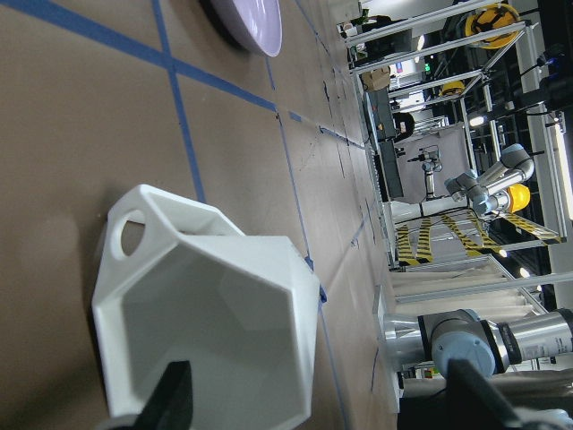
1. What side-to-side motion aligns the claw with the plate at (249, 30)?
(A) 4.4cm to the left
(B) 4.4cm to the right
(A)
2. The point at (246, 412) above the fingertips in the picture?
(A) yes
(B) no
(B)
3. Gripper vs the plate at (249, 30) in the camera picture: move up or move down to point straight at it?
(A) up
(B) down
(A)
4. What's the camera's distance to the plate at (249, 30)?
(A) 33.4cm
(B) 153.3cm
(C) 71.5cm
(A)
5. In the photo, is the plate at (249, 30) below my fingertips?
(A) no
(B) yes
(A)
